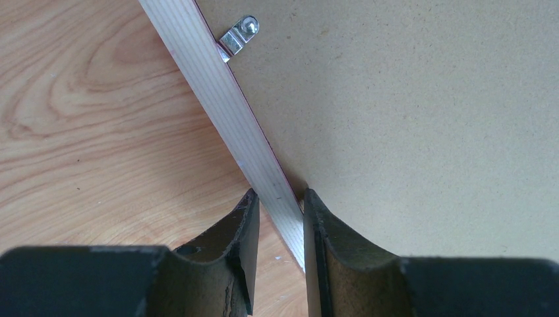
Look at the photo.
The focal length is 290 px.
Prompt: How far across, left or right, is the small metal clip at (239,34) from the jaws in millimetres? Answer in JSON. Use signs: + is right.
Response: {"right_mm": -16}

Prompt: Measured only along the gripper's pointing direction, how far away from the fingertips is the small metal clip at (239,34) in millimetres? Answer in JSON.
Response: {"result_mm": 27}

